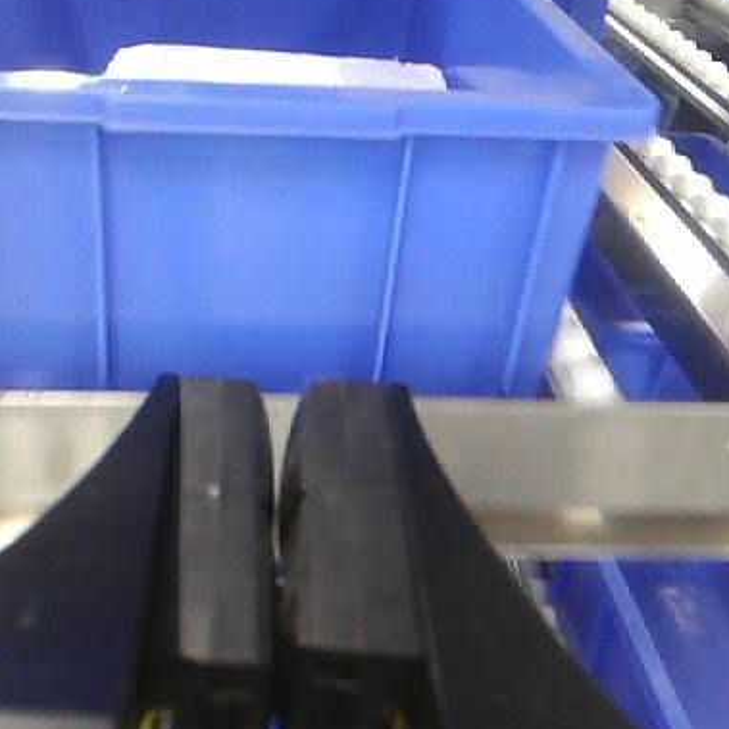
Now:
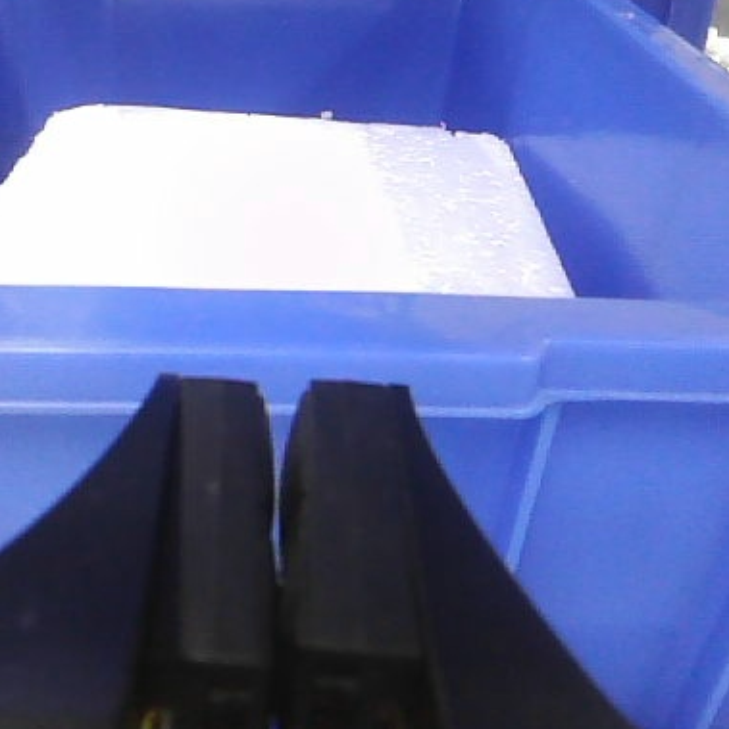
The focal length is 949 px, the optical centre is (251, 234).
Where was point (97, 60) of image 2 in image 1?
[144, 18]
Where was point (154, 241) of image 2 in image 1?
hidden
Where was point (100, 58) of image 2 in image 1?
[147, 17]
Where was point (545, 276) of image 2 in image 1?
hidden
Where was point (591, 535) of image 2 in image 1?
[436, 226]
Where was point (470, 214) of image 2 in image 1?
hidden
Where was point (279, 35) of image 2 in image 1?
out of view
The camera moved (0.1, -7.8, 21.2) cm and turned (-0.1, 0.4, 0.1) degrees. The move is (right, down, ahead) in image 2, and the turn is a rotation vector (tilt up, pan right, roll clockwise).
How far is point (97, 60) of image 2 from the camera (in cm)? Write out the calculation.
Same point in image 1: (144, 18)
Lens distortion: small
With the camera's turn undone = (144, 18) rotated by (0.1, -0.4, -0.1) degrees = (137, 16)
Shift in y = 16 - 60 = -44 px
Pixels from centre = 16 - 234 = -218 px
Depth = (focal length * move down - pixels from centre * move ahead) / shift = (949 * (-7.8) - (-218) * 21.2) / (-44) = (-7402.2 - (-4621.6)) / (-44) = -2780.6 / (-44) = 63.2 cm
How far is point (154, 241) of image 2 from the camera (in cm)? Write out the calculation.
Same point in image 1: hidden, so can't triangulate
Depth by eye ≈ 39.2 cm
